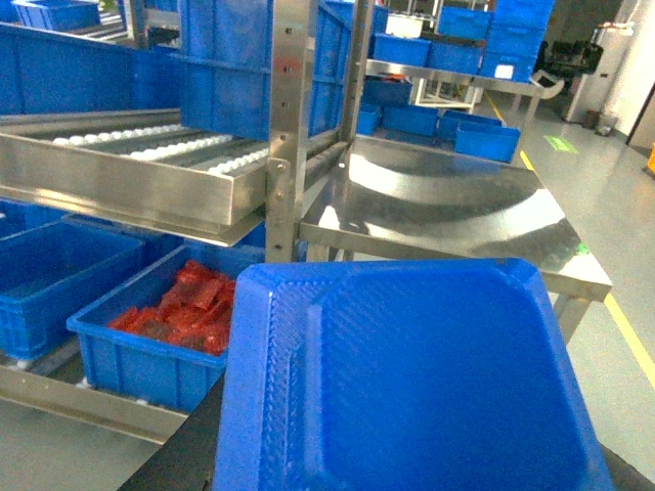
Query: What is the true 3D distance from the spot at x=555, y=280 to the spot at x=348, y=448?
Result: 74.8 centimeters
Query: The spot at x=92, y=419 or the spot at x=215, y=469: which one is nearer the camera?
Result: the spot at x=215, y=469
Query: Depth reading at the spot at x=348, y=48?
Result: 125.3 centimeters
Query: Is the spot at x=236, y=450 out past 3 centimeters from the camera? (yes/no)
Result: yes
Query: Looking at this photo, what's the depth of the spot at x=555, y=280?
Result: 71.1 centimeters
